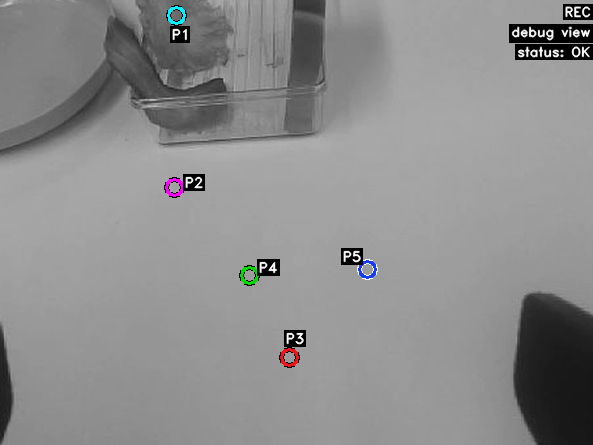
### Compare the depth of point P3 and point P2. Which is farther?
point P2

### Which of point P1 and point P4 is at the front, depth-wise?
point P4

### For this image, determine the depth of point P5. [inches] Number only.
15.3

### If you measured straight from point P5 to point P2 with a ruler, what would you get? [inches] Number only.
5.6

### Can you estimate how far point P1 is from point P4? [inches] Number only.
9.7

